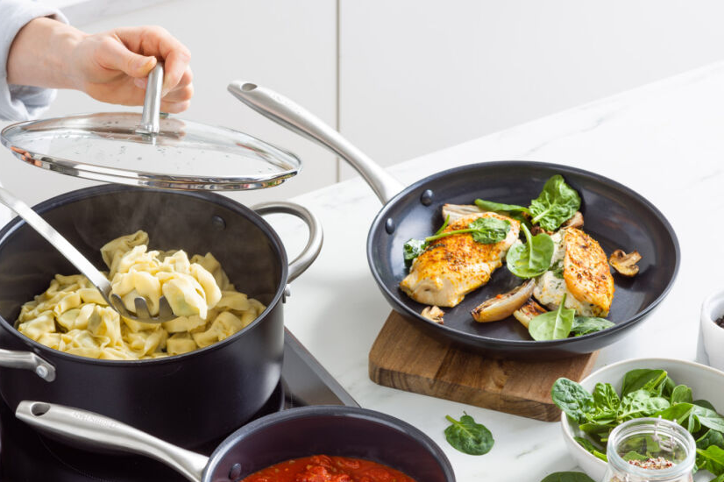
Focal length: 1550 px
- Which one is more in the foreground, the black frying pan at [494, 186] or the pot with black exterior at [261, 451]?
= pot with black exterior
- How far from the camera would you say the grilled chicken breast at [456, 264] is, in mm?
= 1326
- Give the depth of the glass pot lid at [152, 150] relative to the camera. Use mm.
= 1194
